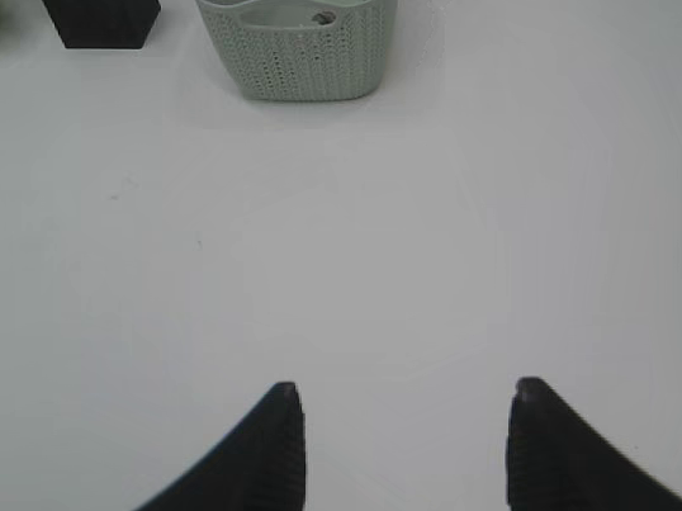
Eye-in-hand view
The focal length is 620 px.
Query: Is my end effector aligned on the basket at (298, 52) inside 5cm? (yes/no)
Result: no
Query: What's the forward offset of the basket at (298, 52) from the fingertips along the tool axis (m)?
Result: 0.401
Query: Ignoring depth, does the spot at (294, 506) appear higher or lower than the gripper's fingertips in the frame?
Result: lower
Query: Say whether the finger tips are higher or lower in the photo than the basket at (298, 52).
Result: lower
